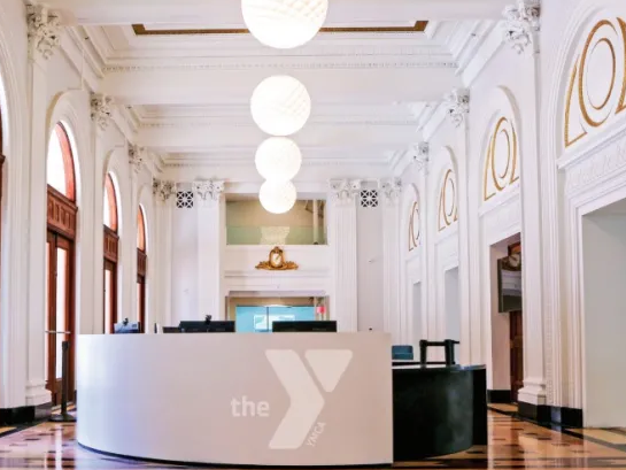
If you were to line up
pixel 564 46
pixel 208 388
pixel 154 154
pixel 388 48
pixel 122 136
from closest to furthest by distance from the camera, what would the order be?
pixel 208 388 < pixel 564 46 < pixel 388 48 < pixel 122 136 < pixel 154 154

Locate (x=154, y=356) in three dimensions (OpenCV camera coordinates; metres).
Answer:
(-1.11, 0.85, 6.43)

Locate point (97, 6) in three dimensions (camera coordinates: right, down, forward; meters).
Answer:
(-2.43, -2.57, 10.30)

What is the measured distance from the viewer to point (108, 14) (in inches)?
412

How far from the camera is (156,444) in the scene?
6438mm

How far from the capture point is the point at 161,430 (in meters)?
6.41

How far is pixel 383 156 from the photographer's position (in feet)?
67.1

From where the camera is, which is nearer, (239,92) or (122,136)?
(239,92)

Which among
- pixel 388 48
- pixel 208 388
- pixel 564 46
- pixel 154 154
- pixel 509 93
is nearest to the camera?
pixel 208 388

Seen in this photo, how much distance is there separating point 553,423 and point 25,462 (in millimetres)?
5294

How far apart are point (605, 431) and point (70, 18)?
24.0ft

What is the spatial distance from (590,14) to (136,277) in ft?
37.1

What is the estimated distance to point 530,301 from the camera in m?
10.3

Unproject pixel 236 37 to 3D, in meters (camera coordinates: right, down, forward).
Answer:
(-1.10, -2.81, 13.08)

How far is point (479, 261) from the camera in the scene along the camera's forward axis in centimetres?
1299

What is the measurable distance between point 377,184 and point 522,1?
1169cm

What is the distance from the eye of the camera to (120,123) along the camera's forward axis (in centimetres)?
1600

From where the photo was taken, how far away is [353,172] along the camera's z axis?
21.3 metres

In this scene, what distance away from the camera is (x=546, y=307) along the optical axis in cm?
978

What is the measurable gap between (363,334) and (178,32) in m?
8.05

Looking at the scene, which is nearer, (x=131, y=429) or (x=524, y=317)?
(x=131, y=429)

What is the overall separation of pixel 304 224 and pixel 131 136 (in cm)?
717
